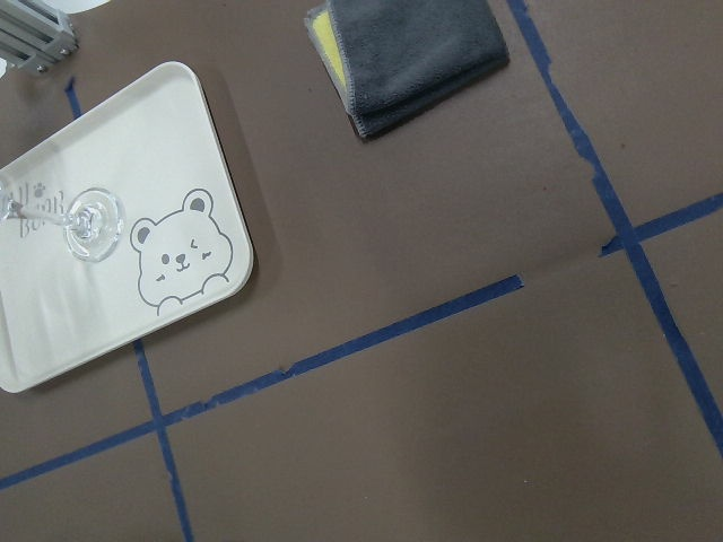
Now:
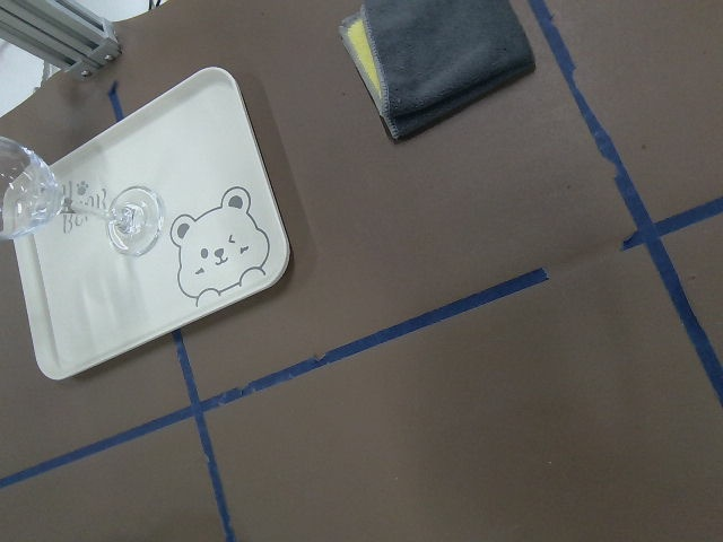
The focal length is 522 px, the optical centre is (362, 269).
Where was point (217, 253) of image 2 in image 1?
[178, 259]
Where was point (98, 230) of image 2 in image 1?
[55, 235]
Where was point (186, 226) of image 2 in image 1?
[147, 230]
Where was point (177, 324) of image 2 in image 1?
[138, 334]
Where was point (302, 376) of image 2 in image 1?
[267, 389]
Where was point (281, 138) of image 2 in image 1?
[245, 137]
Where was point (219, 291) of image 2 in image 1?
[181, 299]
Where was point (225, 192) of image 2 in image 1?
[186, 194]
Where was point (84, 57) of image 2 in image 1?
[38, 51]
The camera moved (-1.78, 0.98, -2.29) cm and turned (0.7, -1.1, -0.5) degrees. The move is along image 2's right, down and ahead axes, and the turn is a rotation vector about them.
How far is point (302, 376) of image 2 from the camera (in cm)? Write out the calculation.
In image 1: (267, 389)
Lens distortion: small
Corrected for the turn = (267, 389) rotated by (-0.7, 1.1, 0.5) degrees = (276, 395)
Parallax in x = 276 − 302 = -26 px
Pixels from centre = 276 − 362 = -86 px
Depth = (focal length × move right − pixels from centre × move ahead) ÷ parallax = (522 × (-1.78) − (-86) × (-2.29)) ÷ (-26) = (-929.16 − 196.94) ÷ (-26) = -1126.1 ÷ (-26) = 43.3 cm
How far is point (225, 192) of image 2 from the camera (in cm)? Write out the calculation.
In image 1: (186, 194)
Lens distortion: small
Corrected for the turn = (186, 194) rotated by (-0.7, 1.1, 0.5) degrees = (198, 199)
Parallax in x = 198 − 225 = -27 px
Pixels from centre = 198 − 362 = -164 px
Depth = (focal length × move right − pixels from centre × move ahead) ÷ parallax = (522 × (-1.78) − (-164) × (-2.29)) ÷ (-27) = (-929.16 − 375.56) ÷ (-27) = -1304.72 ÷ (-27) = 48.3 cm
